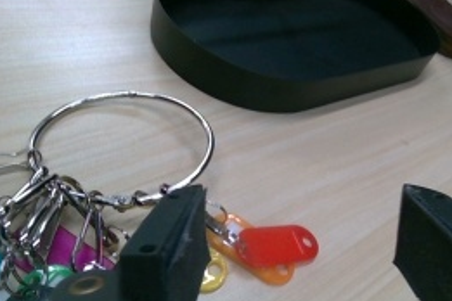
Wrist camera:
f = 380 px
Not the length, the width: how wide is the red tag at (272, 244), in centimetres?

My estimate is 1.8 cm.

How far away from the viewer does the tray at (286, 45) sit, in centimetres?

The depth is 31.5 cm.

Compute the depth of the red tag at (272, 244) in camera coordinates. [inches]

Its depth is about 7.2 in.

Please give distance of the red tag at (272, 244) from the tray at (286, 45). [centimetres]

Around 19.8 cm.

